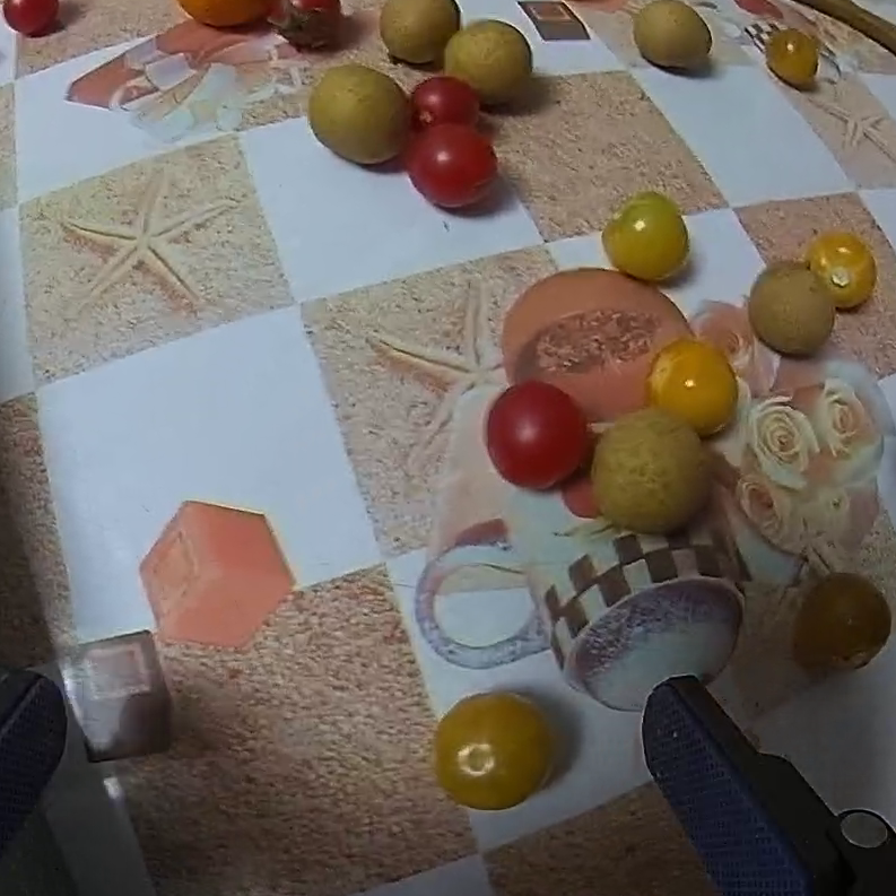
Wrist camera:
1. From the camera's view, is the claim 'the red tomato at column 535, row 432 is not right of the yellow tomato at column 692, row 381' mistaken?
no
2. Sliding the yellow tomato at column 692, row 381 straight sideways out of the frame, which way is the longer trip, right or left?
left
